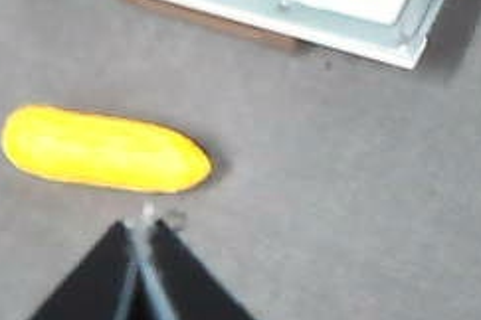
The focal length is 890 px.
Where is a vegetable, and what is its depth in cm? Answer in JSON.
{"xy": [54, 143], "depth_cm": 53.6}
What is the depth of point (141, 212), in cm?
54.0
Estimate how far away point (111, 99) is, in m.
0.591
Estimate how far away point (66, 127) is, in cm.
53.9
